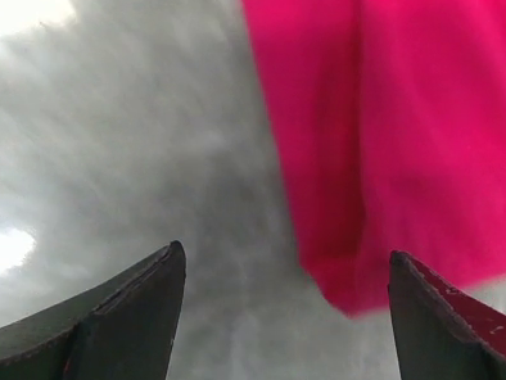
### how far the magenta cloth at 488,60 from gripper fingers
9.4 cm.

